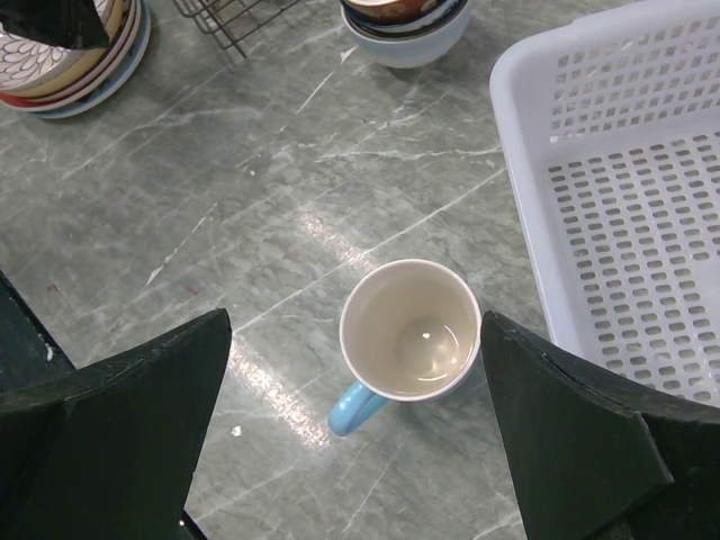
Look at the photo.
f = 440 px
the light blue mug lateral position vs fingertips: Right 4 cm
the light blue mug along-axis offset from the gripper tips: 10 cm
